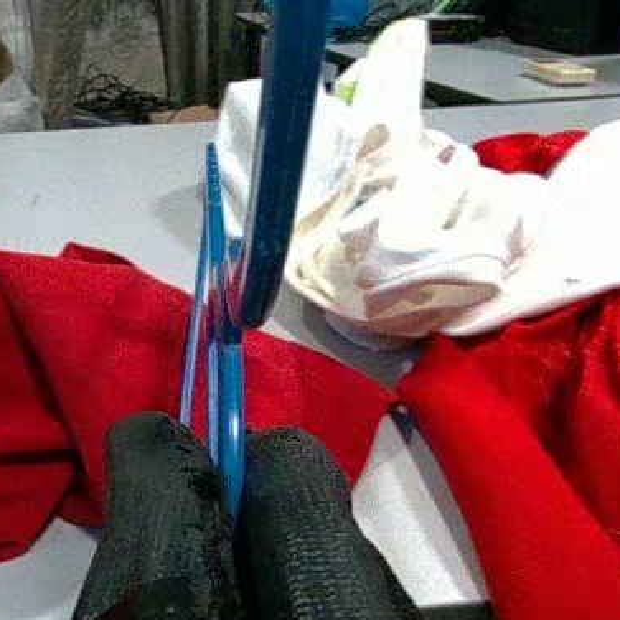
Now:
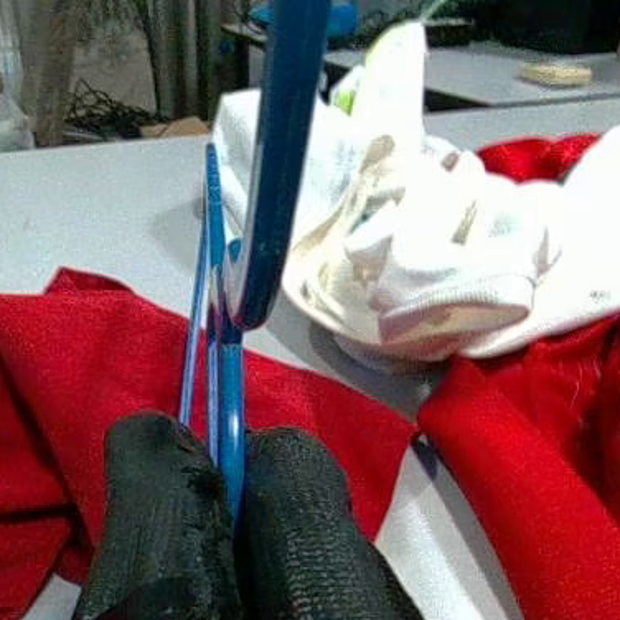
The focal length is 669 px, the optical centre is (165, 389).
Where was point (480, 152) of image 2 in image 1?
[475, 146]
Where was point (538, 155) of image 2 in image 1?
[529, 150]
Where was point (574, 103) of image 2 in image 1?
[578, 101]
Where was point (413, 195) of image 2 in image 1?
[405, 183]
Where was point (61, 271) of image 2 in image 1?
[69, 246]
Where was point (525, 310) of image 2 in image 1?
[494, 288]
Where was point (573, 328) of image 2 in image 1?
[546, 311]
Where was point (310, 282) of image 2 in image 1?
[306, 265]
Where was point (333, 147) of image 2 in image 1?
[333, 135]
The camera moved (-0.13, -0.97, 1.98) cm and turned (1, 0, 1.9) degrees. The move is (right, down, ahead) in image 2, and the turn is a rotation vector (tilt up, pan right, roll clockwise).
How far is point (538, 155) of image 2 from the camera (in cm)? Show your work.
Same point in image 1: (529, 150)
Lens distortion: small
With the camera's turn undone = (529, 150) rotated by (-1, 0, -1.9) degrees = (519, 151)
Parallax in x = 519 - 538 = -19 px
Pixels from centre = 519 - 165 = 354 px
Depth = (focal length × move right - pixels from centre × move ahead) / parallax = (669 × (-0.13) - 354 × 1.98) / (-19) = (-86.97 - 700.92) / (-19) = -787.89 / (-19) = 41.5 cm
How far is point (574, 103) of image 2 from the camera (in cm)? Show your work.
Same point in image 1: (578, 101)
Lens distortion: small
With the camera's turn undone = (578, 101) rotated by (-1, 0, -1.9) degrees = (565, 101)
Parallax in x = 565 - 574 = -9 px, too small to triangulate
Depth ≈ 82.4 cm
